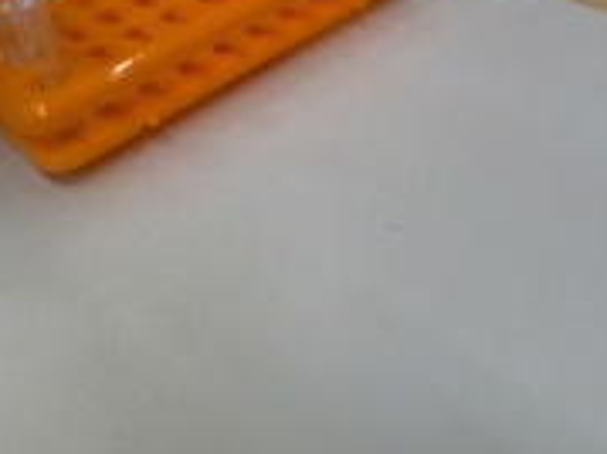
The z-distance from the camera to the spot at pixel (18, 411) is 24 centimetres.
The spot at pixel (215, 347) sits 26 centimetres from the camera.
Out of the spot at pixel (388, 316) and the spot at pixel (591, 106), closest to the camera is the spot at pixel (388, 316).
Between the spot at pixel (500, 215) and the spot at pixel (93, 435), the one closer to the camera is the spot at pixel (93, 435).
